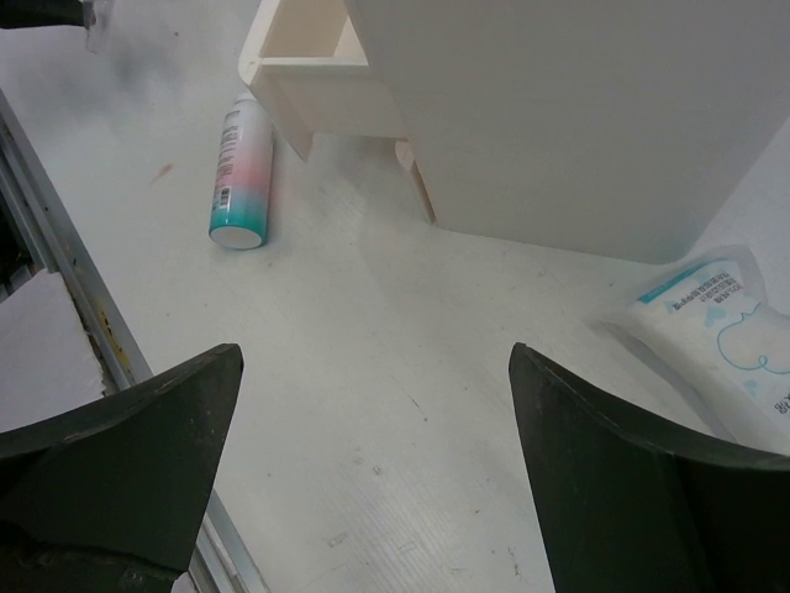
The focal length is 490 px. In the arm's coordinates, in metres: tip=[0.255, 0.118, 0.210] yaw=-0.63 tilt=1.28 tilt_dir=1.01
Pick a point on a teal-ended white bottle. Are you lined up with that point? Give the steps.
Teal-ended white bottle: pixel (240, 206)
Where the gripper would land if lowered straight down: (452, 433)
Offset right in the image ≈ -0.158 m
Offset up in the image ≈ 0.173 m
Image right, in the arm's axes = (cos(yaw), sin(yaw)) = (cos(-0.63), sin(-0.63)) = (0.808, -0.589)
Image up, in the arm's axes = (-sin(yaw), cos(yaw)) = (0.589, 0.808)
Move = offset right · image right + offset up · image up = -0.158 · (0.808, -0.589) + 0.173 · (0.589, 0.808) = (-0.026, 0.233) m
Goal = tip + move = (0.255, 0.118) + (-0.026, 0.233) = (0.229, 0.351) m
Distance to move = √((-0.026)² + 0.233²) = 0.234 m
Lined up (within 0.02 m)? 0.234 ≥ 0.02, so no
